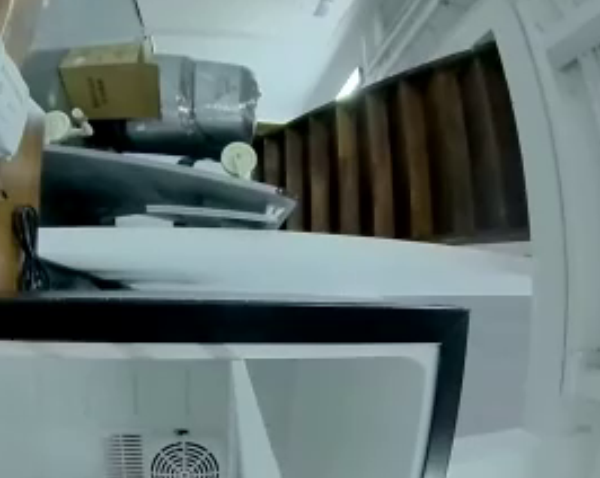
Which of pixel 118,199 and pixel 447,86 is at the greater distance from the camera?
Pixel 447,86
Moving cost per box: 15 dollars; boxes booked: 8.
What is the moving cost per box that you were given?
15 dollars
Say how far pixel 533,269 is from the round fan grille at 161,470.
1.93 metres
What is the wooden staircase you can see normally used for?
It is used for walking up or down between floors.
What's the range from the camera to the round fan grille at 161,470?
0.31 metres
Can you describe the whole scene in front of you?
I see a cluttered indoor space with a white, black-edged compartment in the foreground that has a round vent grille inside. Behind it are a cardboard box, a large grey wrapped object and a dark panel. A dark wooden staircase rises on the right beside pale walls.
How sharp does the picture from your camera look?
It looks rather soft and blurry, with little fine detail.
I'd like the distance from the camera to pixel 522,156.
1.81 metres
